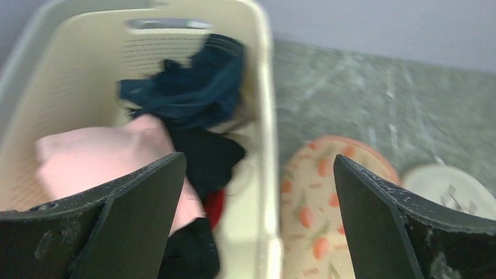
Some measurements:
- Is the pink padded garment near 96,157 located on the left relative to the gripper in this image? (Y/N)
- Y
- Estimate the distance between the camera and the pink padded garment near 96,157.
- 10.7 in
